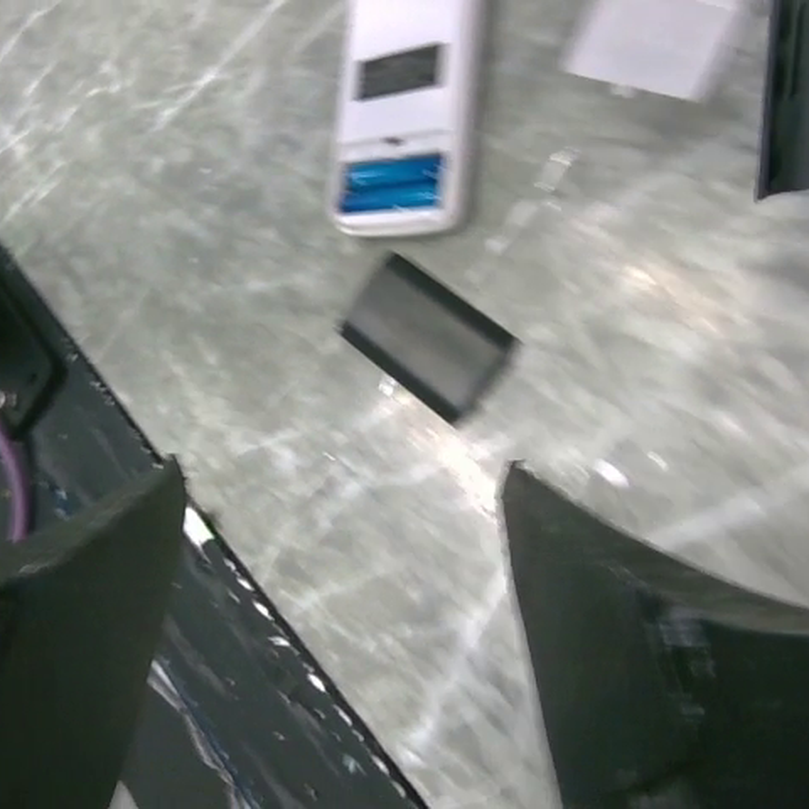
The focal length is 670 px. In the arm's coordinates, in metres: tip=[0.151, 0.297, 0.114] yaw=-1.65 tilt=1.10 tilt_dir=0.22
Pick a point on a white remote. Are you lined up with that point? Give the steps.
White remote: at (407, 110)
Going straight down, the gripper lands at: (498, 487)
Offset right in the image: about -0.024 m
Offset up in the image: about 0.142 m
Image right, in the arm's axes = (cos(yaw), sin(yaw)) = (cos(-1.65), sin(-1.65)) = (-0.079, -0.997)
Image up, in the arm's axes = (-sin(yaw), cos(yaw)) = (0.997, -0.079)
Move = offset right * image right + offset up * image up = -0.024 * (-0.079, -0.997) + 0.142 * (0.997, -0.079) = (0.143, 0.013) m
New position = tip + move = (0.151, 0.297) + (0.143, 0.013) = (0.294, 0.310) m
Distance to move = sqrt(0.143^2 + 0.013^2) = 0.144 m
Lined up (within 0.02 m)? 0.144 >= 0.02, so no
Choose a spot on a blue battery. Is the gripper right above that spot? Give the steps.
Blue battery: at (417, 169)
Going straight down, the gripper lands at: (498, 487)
Offset right in the image: about -0.023 m
Offset up in the image: about 0.120 m
Image right, in the arm's axes = (cos(yaw), sin(yaw)) = (cos(-1.65), sin(-1.65)) = (-0.079, -0.997)
Image up, in the arm's axes = (-sin(yaw), cos(yaw)) = (0.997, -0.079)
Move = offset right * image right + offset up * image up = -0.023 * (-0.079, -0.997) + 0.120 * (0.997, -0.079) = (0.121, 0.013) m
New position = tip + move = (0.151, 0.297) + (0.121, 0.013) = (0.272, 0.310) m
Distance to move = sqrt(0.121^2 + 0.013^2) = 0.122 m
Lined up (within 0.02 m)? 0.122 >= 0.02, so no
